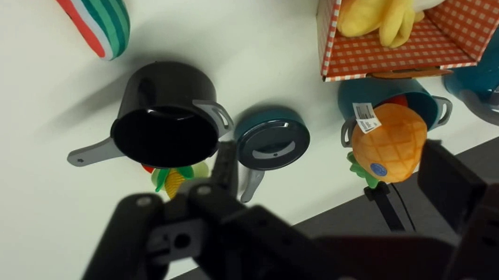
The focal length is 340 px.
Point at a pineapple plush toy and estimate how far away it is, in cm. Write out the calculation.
Location: (390, 144)
Opposite edges: (365, 170), (417, 113)
Apparent size = sqrt((417 - 365)**2 + (170 - 113)**2) = 77 px
Real size ~ 8.7 cm
Distance = focal length * real size / apparent size = 340 * 8.7 / 77 = 38.4 cm
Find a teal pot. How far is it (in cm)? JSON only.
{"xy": [355, 92], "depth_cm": 45.8}
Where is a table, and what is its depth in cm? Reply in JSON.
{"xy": [278, 37], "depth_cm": 42.6}
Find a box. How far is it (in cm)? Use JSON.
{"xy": [479, 3], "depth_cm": 35.7}
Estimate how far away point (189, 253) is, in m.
0.116
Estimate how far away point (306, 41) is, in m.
0.438
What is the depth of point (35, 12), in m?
0.353
